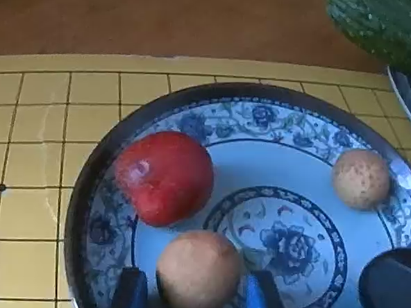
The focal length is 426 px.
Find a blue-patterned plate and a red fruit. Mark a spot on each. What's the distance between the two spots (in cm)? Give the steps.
Blue-patterned plate: at (142, 116), depth ≈ 16.5 cm
Red fruit: at (167, 176), depth ≈ 13.1 cm
Difference in the image plane ≈ 2.6 cm
Depth difference = 16.5 − 13.1 = 3.4 cm
Straight-line distance = √(difference in the image plane² + depth difference²) = √(2.6² + 3.4²) = 4.3 cm
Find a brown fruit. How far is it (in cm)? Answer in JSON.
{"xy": [199, 273], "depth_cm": 11.6}
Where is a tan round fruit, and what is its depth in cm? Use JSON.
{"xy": [361, 180], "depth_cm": 15.3}
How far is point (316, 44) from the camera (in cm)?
25.2
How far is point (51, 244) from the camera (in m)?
0.142
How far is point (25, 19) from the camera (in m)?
0.224
